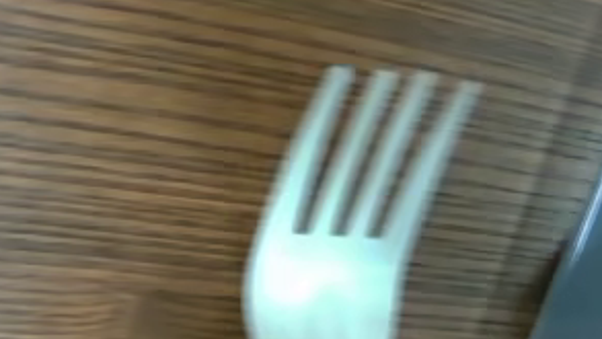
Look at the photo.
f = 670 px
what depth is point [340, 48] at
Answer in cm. about 10.8 cm
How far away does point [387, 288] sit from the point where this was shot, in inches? about 4.7 in
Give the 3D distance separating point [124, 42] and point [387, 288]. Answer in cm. about 6.1 cm
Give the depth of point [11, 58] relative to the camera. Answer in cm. about 9.7 cm
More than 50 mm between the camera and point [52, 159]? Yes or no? yes
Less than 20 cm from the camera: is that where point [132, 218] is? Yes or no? yes
